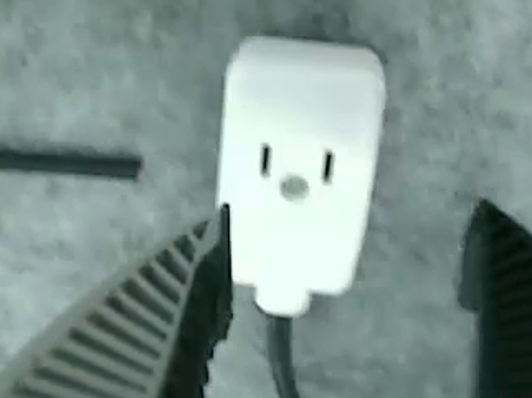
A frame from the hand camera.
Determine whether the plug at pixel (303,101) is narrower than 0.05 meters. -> yes
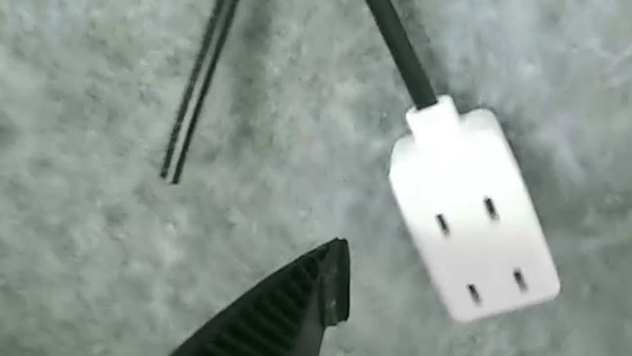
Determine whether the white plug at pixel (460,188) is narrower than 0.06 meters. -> yes
